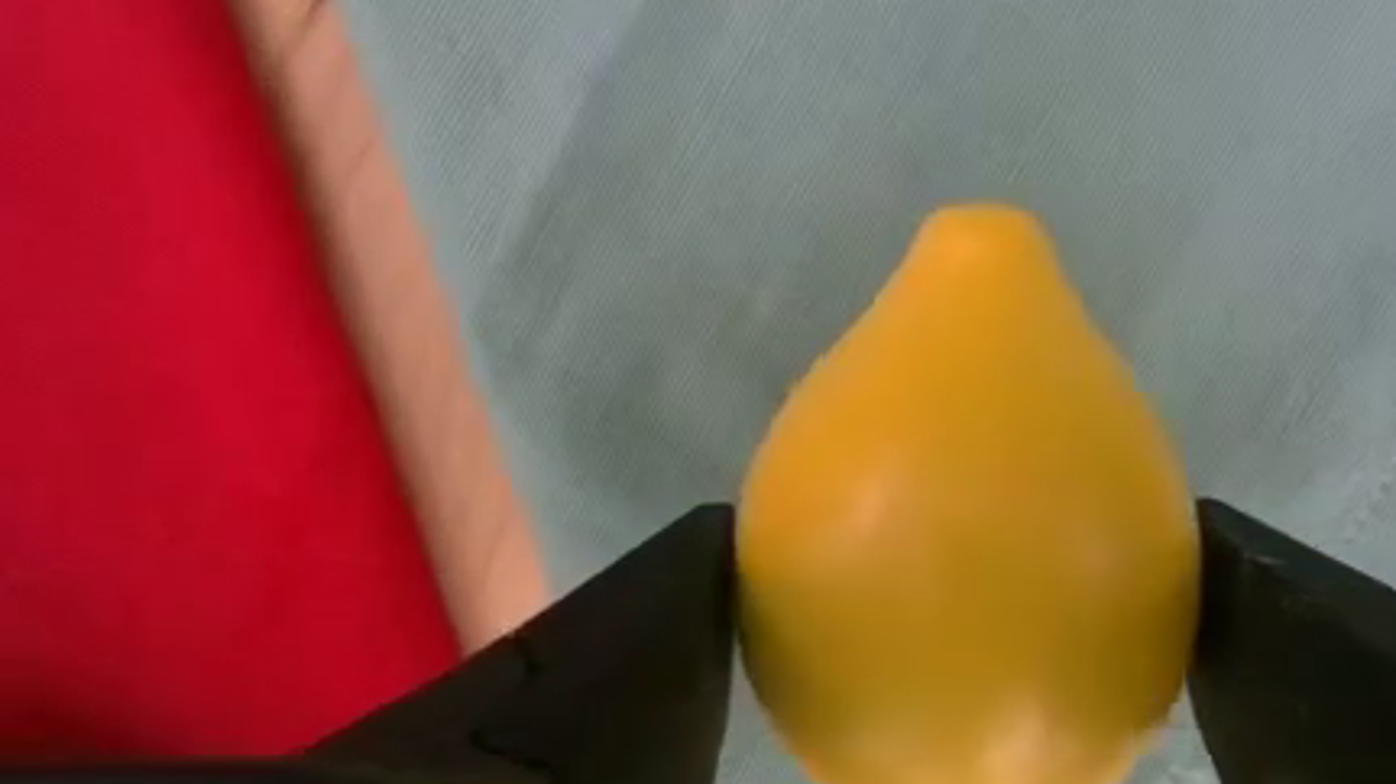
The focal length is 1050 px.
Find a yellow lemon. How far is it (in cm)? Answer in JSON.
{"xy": [970, 419], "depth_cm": 8.6}
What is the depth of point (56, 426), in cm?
11.8
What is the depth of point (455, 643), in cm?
12.3
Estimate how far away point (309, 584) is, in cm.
12.0
